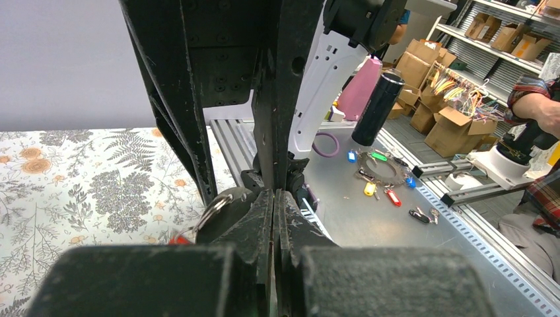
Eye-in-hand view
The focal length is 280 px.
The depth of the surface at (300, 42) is 12.8 centimetres.
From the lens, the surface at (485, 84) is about 332.4 centimetres away.
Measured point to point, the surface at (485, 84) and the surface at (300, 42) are 409.0 centimetres apart.
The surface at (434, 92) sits 307.4 centimetres from the camera.
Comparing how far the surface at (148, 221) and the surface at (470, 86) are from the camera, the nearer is the surface at (148, 221).
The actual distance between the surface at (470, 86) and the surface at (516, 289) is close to 299.8 centimetres.
